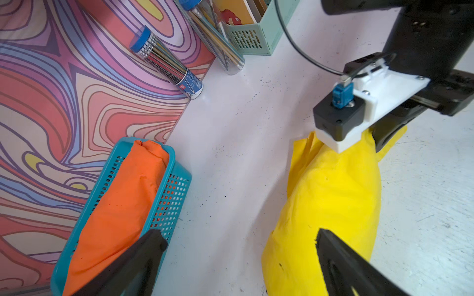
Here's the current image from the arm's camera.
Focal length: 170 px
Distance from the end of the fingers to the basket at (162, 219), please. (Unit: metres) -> I estimate 0.325 metres.
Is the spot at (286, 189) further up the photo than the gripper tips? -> Yes.
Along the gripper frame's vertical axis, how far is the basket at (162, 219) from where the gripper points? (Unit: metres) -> Go 0.207 metres down.
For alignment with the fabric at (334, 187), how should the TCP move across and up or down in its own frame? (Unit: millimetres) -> Go 124 millimetres to the right and 52 millimetres down.
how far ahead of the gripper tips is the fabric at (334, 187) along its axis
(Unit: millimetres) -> 104 millimetres in the pointing direction.
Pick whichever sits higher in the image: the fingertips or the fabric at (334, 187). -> The fabric at (334, 187) is higher in the image.
